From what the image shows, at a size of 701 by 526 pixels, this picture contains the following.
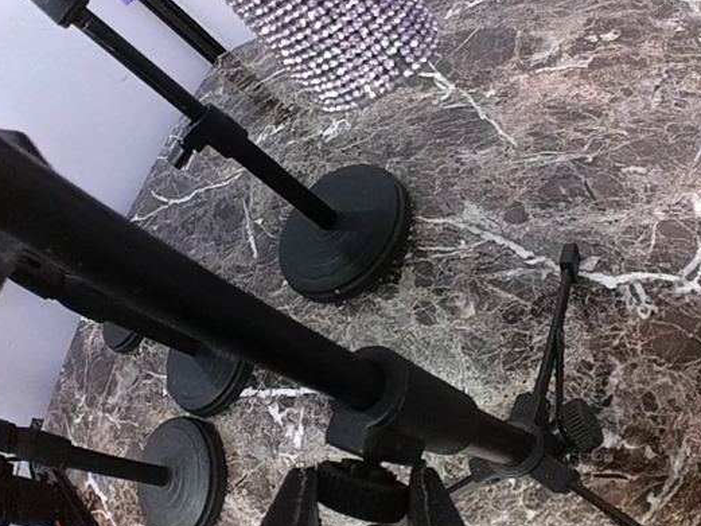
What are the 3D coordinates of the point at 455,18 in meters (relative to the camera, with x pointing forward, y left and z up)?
(0.402, -0.103, 0.241)

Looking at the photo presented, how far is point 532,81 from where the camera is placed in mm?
313

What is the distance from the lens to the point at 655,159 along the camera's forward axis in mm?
230

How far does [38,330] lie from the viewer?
0.598m

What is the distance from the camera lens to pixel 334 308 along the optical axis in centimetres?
32.9

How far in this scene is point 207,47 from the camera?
0.769 metres

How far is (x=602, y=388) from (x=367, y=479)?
0.554 feet

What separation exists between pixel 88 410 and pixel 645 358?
566mm

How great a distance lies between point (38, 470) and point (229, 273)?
1.380 feet

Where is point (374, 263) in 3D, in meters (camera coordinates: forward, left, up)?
(0.306, -0.016, 0.000)

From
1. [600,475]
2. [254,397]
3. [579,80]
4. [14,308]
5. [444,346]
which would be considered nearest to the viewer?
[600,475]

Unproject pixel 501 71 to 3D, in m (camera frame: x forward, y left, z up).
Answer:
(0.335, -0.121, 0.153)

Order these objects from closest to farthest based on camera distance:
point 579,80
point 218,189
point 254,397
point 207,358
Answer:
point 579,80 → point 254,397 → point 207,358 → point 218,189

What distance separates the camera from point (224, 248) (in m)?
0.448

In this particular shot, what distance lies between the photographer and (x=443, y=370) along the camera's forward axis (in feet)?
0.850

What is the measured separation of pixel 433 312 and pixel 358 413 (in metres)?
0.198

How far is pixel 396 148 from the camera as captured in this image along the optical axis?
1.200 ft

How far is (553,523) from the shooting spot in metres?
0.184

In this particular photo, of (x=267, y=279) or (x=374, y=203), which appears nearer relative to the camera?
(x=374, y=203)

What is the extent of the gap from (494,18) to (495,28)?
1.8 centimetres

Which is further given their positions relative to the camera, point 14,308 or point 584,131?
point 14,308

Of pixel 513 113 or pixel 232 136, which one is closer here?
pixel 232 136

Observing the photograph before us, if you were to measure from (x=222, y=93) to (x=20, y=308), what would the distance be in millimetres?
454
